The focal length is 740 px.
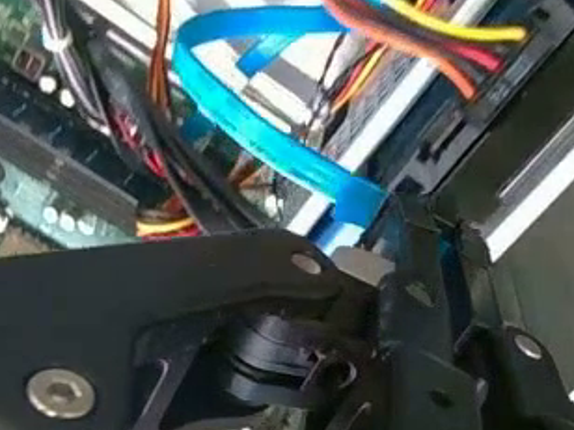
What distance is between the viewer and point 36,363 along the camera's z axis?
0.241ft

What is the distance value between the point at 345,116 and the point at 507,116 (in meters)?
0.085

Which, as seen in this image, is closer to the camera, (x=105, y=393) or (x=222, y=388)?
(x=105, y=393)

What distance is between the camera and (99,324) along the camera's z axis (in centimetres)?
8.2

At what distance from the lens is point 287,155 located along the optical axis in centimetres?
17.3

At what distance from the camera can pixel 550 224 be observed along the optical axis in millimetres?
293

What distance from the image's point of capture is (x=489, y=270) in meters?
0.142

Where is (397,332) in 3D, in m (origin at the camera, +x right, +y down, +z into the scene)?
(0.016, 0.016, 0.102)

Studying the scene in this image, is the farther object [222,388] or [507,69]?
[507,69]

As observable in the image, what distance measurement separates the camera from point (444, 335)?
0.354 feet

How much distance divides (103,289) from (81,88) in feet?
0.591

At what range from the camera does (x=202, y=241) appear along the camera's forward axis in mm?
105

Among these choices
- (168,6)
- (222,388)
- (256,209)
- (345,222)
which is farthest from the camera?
(168,6)

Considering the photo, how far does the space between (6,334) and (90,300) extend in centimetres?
1.2

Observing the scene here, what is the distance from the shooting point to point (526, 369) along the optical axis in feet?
0.371

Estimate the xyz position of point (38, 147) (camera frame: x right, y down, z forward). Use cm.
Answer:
(-9.7, -2.6, 31.0)

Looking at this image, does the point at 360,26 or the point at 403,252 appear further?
the point at 360,26

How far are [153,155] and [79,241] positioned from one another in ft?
0.341

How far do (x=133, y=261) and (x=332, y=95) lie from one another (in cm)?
16.9

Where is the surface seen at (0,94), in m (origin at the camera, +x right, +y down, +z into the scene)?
(-0.110, -0.046, 0.307)

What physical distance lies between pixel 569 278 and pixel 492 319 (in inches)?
5.69

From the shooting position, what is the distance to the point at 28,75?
0.313 m

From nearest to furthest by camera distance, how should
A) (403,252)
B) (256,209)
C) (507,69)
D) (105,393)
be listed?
(105,393)
(403,252)
(507,69)
(256,209)
